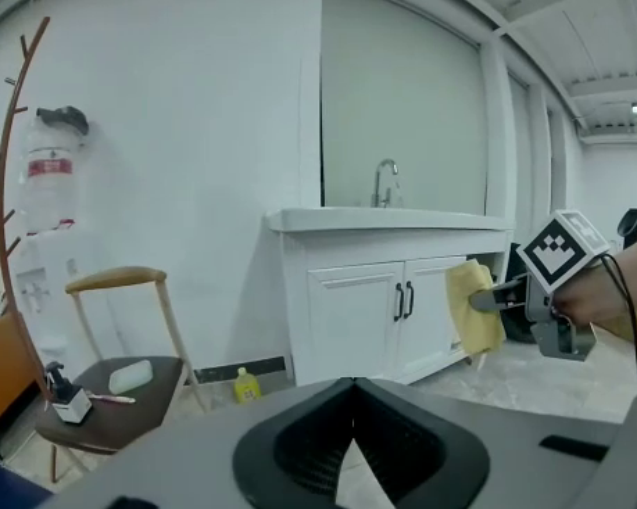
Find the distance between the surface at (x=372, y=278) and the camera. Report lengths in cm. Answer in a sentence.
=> I'd estimate 55.4 cm.
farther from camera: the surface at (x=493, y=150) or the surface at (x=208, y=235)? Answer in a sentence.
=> The surface at (x=493, y=150) is the farther one.
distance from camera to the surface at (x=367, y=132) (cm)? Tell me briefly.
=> 110.9 cm, roughly.
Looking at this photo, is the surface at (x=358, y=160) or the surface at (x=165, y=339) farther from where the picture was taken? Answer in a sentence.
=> That would be the surface at (x=358, y=160).
